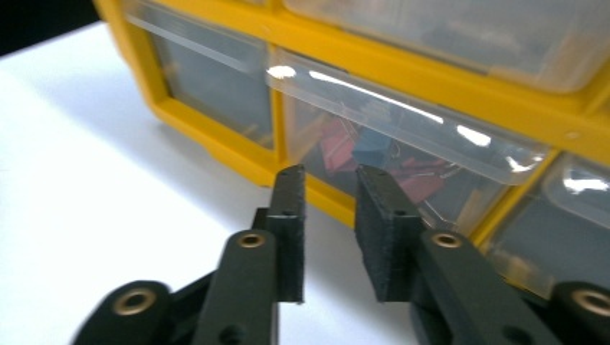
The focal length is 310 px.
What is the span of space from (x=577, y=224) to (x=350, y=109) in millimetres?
97

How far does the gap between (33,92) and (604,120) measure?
0.413 meters

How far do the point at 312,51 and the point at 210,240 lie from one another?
0.427 feet

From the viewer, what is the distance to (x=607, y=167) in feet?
0.312

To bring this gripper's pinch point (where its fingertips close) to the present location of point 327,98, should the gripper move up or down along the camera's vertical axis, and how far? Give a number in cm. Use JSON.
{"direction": "up", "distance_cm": 4.0}

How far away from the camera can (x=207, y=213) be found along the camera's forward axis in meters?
0.210

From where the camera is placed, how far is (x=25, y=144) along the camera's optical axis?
0.832ft

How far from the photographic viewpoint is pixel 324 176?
0.192 meters

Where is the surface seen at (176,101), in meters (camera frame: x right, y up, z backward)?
(-0.103, 0.057, -0.251)

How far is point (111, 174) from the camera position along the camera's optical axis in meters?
0.233

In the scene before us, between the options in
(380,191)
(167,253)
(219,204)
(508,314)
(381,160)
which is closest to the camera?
(508,314)

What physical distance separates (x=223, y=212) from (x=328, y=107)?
0.362 ft

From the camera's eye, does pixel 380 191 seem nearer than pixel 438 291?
No

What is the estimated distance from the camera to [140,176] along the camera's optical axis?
23.2 cm

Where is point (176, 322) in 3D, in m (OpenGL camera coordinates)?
(-0.025, -0.029, -0.061)

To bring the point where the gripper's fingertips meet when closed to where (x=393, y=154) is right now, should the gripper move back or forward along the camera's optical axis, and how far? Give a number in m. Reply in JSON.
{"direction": "forward", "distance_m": 0.039}

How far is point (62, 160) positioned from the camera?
9.55 inches

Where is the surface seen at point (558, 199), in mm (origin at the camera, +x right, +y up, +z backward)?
(85, -9, -103)

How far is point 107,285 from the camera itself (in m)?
0.177

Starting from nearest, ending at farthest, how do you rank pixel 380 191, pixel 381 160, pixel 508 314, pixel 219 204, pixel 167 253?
pixel 508 314, pixel 380 191, pixel 381 160, pixel 167 253, pixel 219 204

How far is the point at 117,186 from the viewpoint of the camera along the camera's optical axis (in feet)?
0.741

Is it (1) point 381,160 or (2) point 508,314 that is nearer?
(2) point 508,314

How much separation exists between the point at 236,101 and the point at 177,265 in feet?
0.352

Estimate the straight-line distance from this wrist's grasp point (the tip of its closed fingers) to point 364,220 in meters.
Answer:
0.022

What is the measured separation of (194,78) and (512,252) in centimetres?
21.4

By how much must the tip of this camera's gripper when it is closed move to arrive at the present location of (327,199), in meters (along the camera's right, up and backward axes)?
(0.005, -0.010, -0.079)

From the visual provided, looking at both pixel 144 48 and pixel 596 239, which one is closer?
pixel 596 239
